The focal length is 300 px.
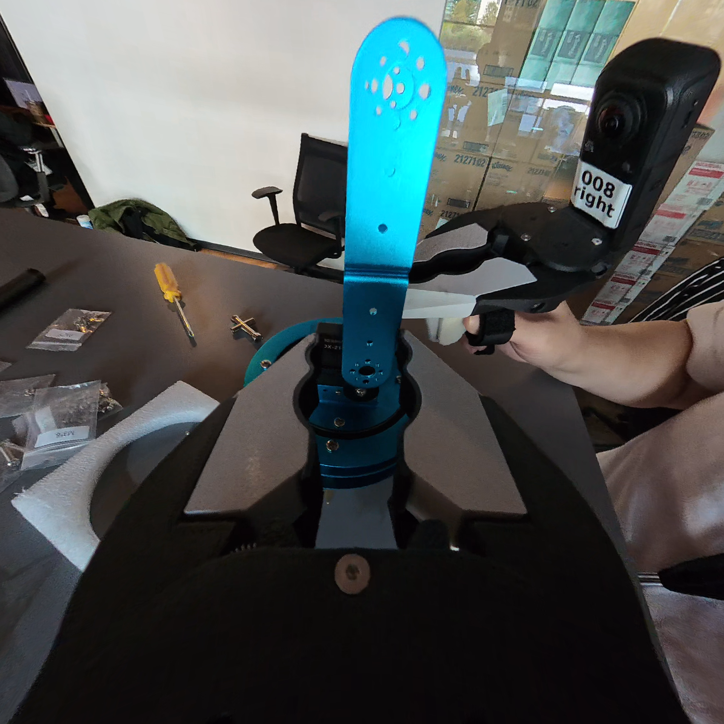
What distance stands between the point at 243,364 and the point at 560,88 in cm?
240.3

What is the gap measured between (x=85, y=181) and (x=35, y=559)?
12.178 feet

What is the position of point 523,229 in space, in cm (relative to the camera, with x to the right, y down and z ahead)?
(10.5, -8.6, 19.7)

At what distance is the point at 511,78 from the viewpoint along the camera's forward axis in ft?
5.595

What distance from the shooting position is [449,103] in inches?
72.25

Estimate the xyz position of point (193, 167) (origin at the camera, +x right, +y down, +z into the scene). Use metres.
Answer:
(-1.296, -1.493, 2.338)

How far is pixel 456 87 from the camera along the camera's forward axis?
1777 millimetres

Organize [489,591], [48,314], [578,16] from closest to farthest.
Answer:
[489,591]
[48,314]
[578,16]

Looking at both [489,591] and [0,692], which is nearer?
[489,591]

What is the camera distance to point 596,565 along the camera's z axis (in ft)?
0.178

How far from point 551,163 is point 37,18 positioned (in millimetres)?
3373

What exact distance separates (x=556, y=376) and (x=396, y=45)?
309mm

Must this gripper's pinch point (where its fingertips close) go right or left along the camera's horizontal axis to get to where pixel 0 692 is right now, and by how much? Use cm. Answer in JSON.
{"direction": "left", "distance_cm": 16.2}

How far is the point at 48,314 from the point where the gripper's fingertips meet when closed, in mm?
359

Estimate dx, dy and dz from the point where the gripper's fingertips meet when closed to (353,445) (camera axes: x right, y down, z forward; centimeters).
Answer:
(-0.4, 5.9, 0.9)

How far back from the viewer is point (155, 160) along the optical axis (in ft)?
7.748

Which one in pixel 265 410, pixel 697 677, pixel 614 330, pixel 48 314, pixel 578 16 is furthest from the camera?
pixel 578 16

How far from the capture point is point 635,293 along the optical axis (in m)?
2.322

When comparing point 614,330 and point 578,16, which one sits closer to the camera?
point 614,330

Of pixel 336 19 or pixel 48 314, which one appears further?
pixel 336 19

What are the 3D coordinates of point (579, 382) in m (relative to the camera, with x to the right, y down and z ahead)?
(0.219, 0.021, 0.307)

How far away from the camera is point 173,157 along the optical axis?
232.3 centimetres

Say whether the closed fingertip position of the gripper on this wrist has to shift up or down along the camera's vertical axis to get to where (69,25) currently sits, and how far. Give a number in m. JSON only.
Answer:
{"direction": "up", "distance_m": 2.096}

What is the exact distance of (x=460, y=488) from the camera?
67 mm

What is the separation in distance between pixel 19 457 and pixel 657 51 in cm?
42.0

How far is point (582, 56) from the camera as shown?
1594mm

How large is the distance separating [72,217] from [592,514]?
4202 mm
